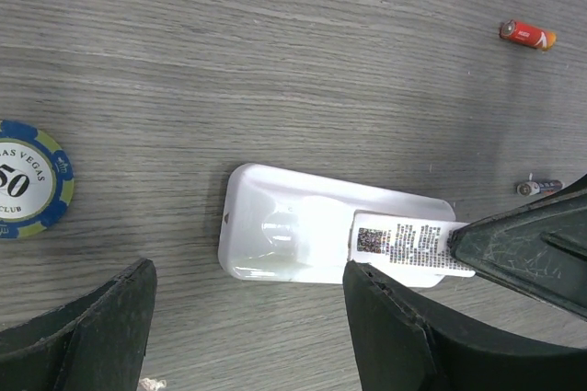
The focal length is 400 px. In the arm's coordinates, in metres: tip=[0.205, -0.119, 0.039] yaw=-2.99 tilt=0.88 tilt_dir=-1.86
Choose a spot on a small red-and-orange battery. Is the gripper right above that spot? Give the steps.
Small red-and-orange battery: at (528, 33)
Going straight down, the gripper lands at: (239, 264)
Offset right in the image ≈ 0.194 m
Offset up in the image ≈ 0.123 m
Image right, in the arm's axes = (cos(yaw), sin(yaw)) = (cos(-2.99), sin(-2.99)) = (-0.989, -0.151)
Image up, in the arm's axes = (-sin(yaw), cos(yaw)) = (0.151, -0.989)
Move = offset right × image right + offset up × image up = 0.194 × (-0.989, -0.151) + 0.123 × (0.151, -0.989) = (-0.173, -0.151) m
Target = tip + move = (0.205, -0.119) + (-0.173, -0.151) = (0.032, -0.270) m
Distance to move = √((-0.173)² + (-0.151)²) = 0.230 m
Lined up (within 0.02 m)? 0.230 ≥ 0.02, so no
